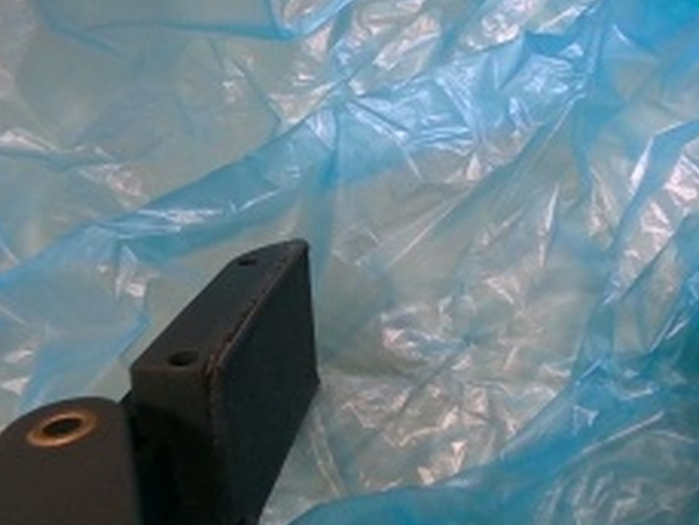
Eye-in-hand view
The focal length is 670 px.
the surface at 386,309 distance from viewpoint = 11.6cm
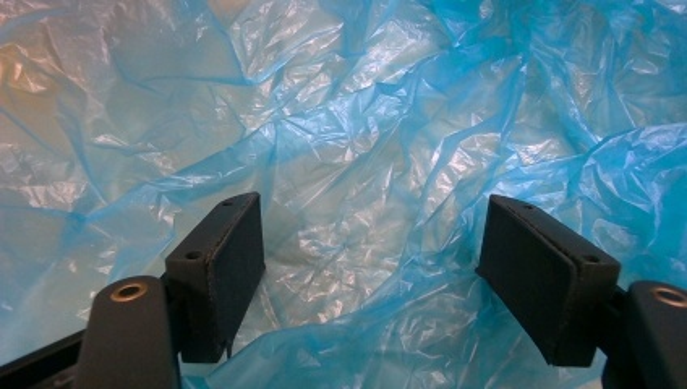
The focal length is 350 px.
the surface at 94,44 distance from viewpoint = 15.7cm
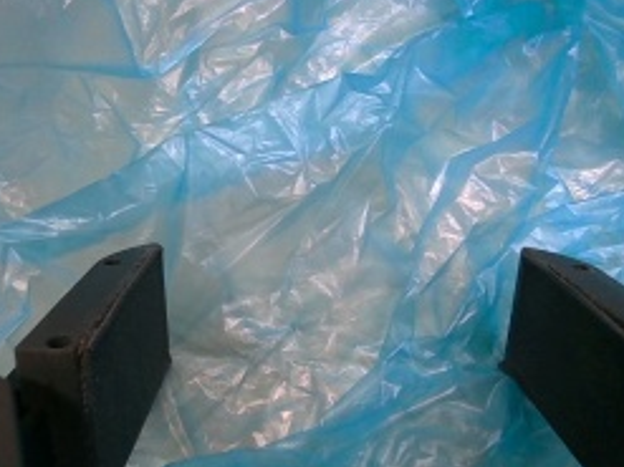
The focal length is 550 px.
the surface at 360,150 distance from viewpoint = 13.0cm
